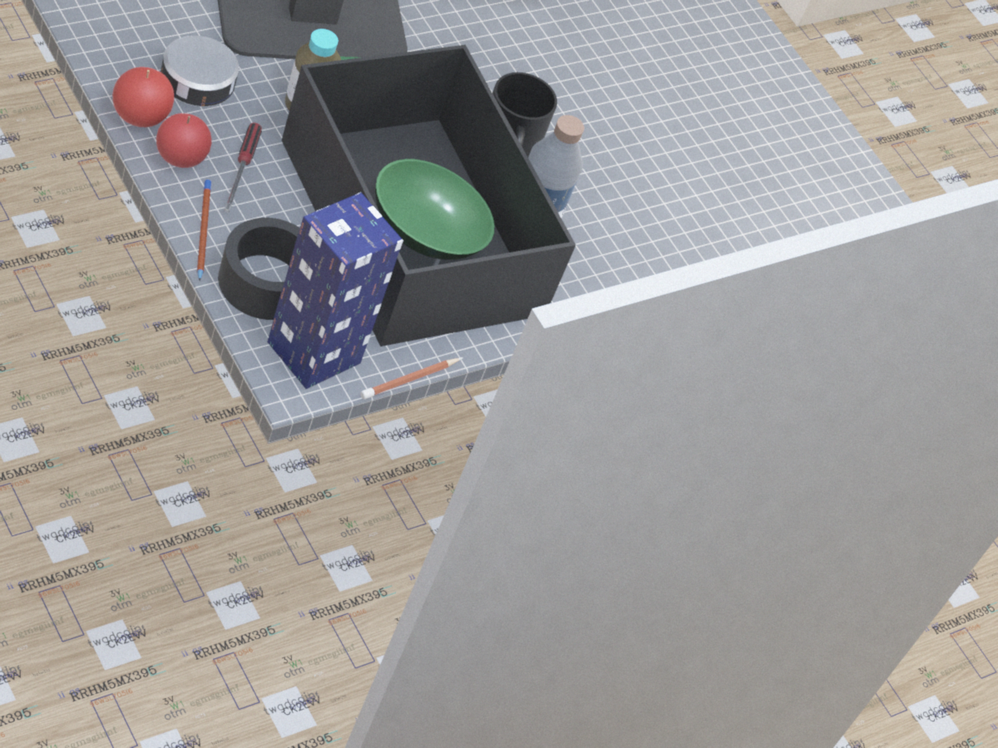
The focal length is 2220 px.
Q: Distance from camera to the surface at (132, 121): does it exceed 2 metres?
[a] Yes [b] No
A: [a] Yes
Q: How far does the camera sit from the pen at (204, 228)?
[a] 2.38 metres [b] 1.52 metres
A: [a] 2.38 metres
Q: How much distance separates the camera from the pencil at (407, 378)?
[a] 2.32 metres [b] 1.10 metres
A: [a] 2.32 metres
Q: Estimate, in the real 3D scene, the distance from the screwdriver at (244, 158) to the pencil at (407, 378).
[a] 0.33 metres [b] 0.49 metres [c] 0.22 metres [d] 0.73 metres
A: [a] 0.33 metres
Q: So how far away from us is the screwdriver at (244, 158) in this picture?
[a] 16.83 metres [b] 8.85 metres [c] 2.45 metres [d] 4.65 metres
A: [c] 2.45 metres
Q: Tell me how far it is between the bowl at (433, 209) and the pen at (204, 228).
[a] 0.56 metres [b] 0.26 metres [c] 1.21 metres
A: [b] 0.26 metres
Q: Is it the case that the surface at (493, 384) is closer to the camera than the bowl at (433, 209)?
[a] No [b] Yes
A: [a] No
